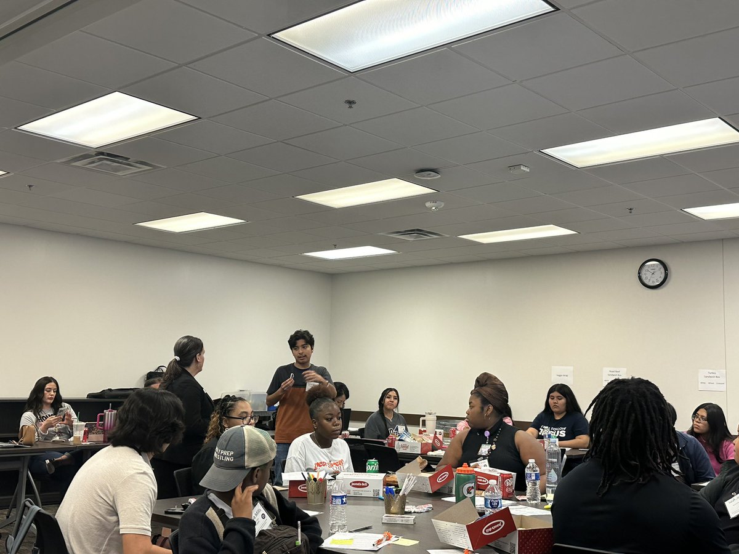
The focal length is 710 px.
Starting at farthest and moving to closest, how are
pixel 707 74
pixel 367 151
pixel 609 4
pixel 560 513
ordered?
pixel 367 151, pixel 707 74, pixel 609 4, pixel 560 513

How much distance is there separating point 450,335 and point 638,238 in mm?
3170

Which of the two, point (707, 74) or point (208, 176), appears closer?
point (707, 74)

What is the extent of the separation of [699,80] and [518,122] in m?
1.10

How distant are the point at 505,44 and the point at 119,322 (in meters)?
7.05

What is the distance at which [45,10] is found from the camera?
322 centimetres

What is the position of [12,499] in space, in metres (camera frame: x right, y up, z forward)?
(-3.44, -2.14, 6.80)

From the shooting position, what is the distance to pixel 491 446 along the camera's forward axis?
4.14 m

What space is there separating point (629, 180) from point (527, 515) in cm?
353

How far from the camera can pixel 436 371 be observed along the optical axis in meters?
10.3

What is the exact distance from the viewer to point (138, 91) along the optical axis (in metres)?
4.18

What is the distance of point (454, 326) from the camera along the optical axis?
10242 millimetres

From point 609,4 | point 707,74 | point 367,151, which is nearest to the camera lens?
point 609,4

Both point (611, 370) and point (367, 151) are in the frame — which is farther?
point (611, 370)

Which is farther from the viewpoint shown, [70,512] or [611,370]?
[611,370]

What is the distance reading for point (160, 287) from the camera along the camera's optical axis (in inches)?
377

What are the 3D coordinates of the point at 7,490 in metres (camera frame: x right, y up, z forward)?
(-3.96, -2.34, 7.74)

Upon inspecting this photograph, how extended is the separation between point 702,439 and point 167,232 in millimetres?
6083

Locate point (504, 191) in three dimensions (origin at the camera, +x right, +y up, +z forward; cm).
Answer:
(119, 75, 621)

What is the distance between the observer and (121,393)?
27.9ft

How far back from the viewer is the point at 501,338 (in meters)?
9.73

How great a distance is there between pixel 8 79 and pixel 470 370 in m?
7.31

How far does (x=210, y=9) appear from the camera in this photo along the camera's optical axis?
3.21 meters
